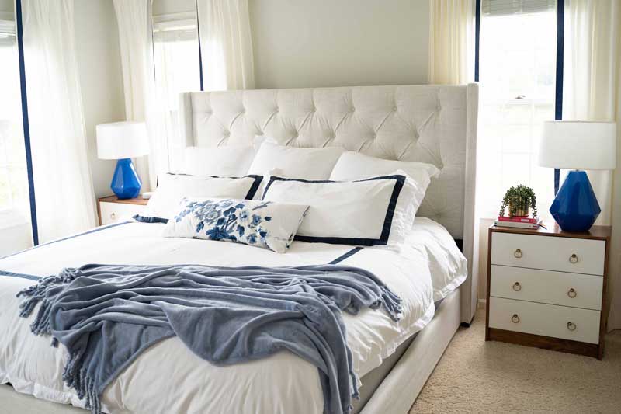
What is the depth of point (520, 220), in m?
3.000
